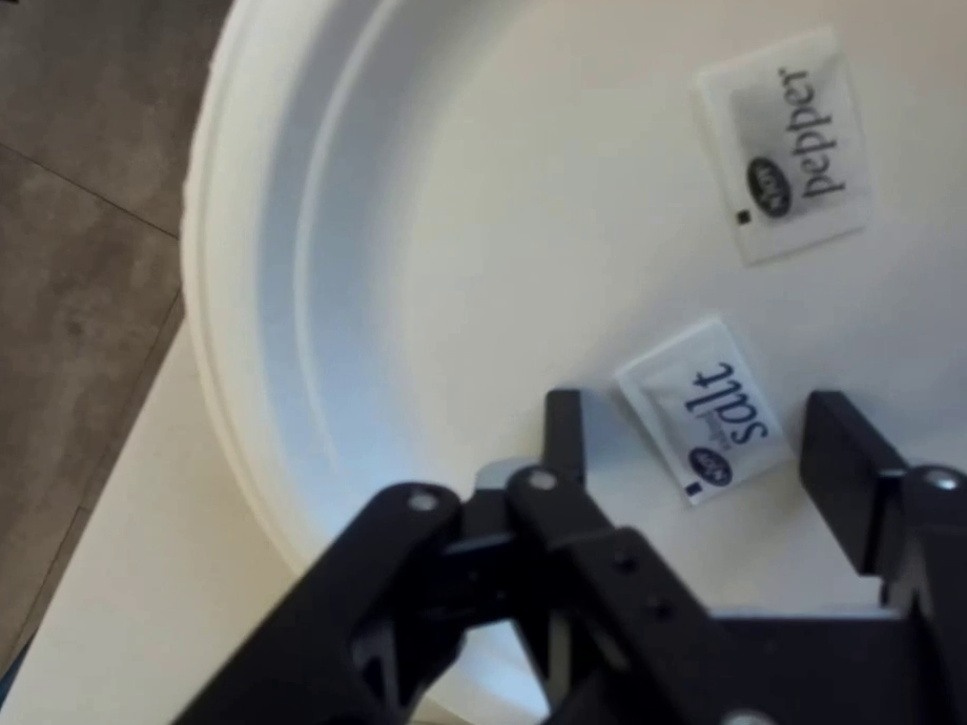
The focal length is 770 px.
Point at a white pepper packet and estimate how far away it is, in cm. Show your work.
Location: (774, 96)
Opposite edges: (761, 50), (818, 242)
Span in pixels = √((818 − 761)² + (242 − 50)²) = 200 px
Physical span ≈ 3.8 cm
Distance = focal length × physical span / span in pixels = 770 × 3.8 / 200 = 14.6 cm
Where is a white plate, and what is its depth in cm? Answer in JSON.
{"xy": [460, 237], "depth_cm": 15.0}
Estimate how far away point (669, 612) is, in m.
0.087
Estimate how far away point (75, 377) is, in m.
1.067
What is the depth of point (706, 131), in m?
0.143
